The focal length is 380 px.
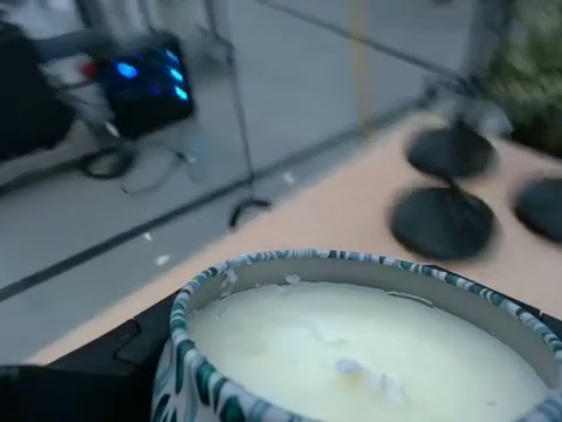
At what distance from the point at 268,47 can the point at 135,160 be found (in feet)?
5.474

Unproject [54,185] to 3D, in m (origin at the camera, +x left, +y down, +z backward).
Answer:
(1.180, -0.131, -1.973)

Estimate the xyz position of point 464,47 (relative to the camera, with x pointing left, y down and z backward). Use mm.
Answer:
(-1405, -1252, -2887)

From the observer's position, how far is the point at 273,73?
278.7cm

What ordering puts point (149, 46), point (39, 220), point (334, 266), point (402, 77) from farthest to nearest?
1. point (402, 77)
2. point (149, 46)
3. point (39, 220)
4. point (334, 266)

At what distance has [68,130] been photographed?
6.689 ft

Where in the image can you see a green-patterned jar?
[362,351]

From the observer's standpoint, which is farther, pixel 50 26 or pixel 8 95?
pixel 50 26

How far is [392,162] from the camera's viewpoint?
0.980ft

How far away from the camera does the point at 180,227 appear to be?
167.9 centimetres

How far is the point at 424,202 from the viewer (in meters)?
0.241

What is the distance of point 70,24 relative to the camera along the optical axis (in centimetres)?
217.4

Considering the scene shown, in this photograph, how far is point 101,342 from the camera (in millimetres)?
66

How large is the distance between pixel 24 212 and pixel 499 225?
6.926 ft

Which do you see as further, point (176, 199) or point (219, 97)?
point (219, 97)

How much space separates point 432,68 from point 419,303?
2962 mm

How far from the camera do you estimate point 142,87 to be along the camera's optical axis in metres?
2.154

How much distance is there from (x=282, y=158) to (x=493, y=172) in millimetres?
1751
